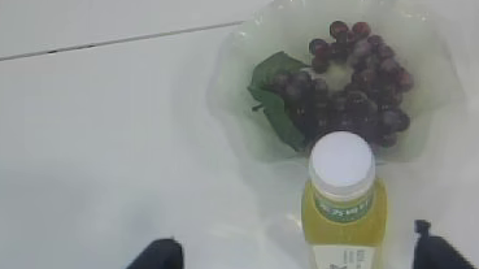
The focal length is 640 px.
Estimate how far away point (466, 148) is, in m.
0.61
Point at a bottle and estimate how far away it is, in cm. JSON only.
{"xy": [343, 200], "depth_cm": 39.5}
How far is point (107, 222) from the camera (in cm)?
60.8
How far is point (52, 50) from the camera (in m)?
0.72
